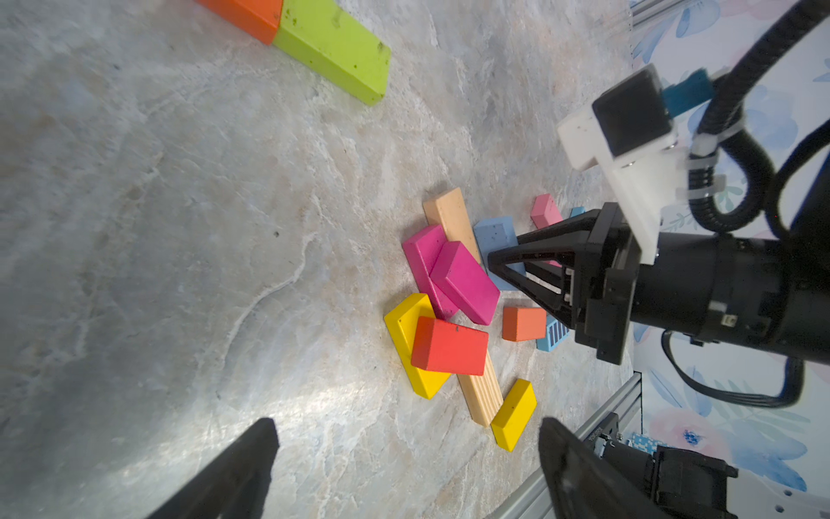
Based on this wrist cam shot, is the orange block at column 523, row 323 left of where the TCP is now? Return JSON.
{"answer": false}
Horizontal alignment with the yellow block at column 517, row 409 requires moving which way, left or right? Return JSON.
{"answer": "right"}
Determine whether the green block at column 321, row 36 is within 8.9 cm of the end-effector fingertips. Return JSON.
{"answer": false}
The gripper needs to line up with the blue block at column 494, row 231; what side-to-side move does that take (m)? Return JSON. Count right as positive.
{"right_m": 0.071}
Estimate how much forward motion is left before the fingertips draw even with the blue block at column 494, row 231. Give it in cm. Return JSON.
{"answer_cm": 16.4}
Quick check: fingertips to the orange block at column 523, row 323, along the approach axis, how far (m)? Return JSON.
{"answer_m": 0.159}
